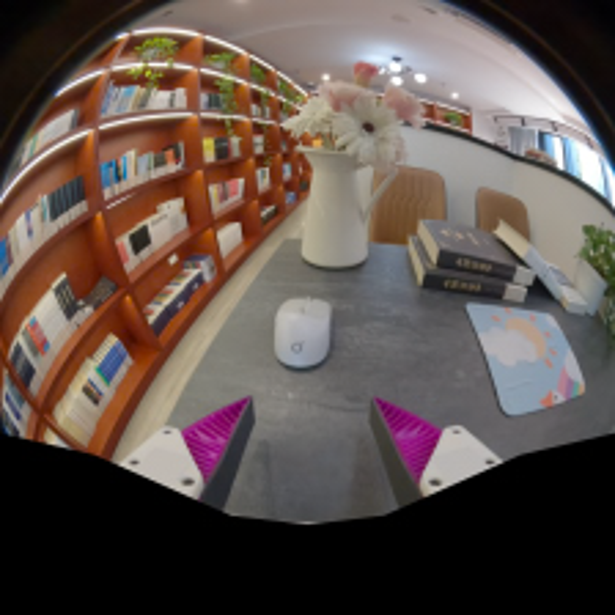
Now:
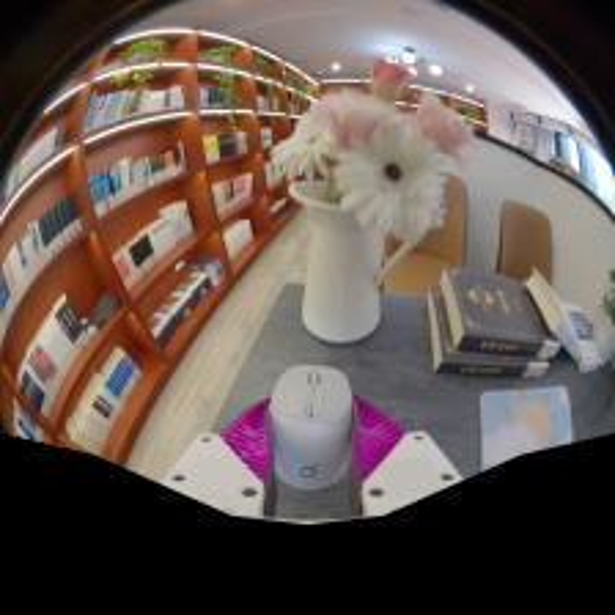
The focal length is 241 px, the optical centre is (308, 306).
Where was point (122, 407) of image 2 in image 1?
[111, 395]
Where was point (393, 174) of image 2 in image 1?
[368, 128]
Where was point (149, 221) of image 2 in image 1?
[148, 214]
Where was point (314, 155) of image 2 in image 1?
[316, 119]
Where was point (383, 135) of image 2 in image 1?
[360, 103]
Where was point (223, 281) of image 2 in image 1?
[215, 278]
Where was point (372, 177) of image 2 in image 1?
[354, 126]
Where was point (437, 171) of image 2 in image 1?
[398, 124]
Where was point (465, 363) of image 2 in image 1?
[446, 277]
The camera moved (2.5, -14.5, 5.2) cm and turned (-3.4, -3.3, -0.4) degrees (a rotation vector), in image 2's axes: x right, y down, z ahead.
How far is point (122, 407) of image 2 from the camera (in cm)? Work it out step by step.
In image 1: (111, 395)
Lens distortion: too large to triangulate
Depth by eye ≈ 92.5 cm
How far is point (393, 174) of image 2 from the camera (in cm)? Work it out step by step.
In image 1: (368, 128)
Lens distortion: too large to triangulate
Depth by eye ≈ 18.8 cm
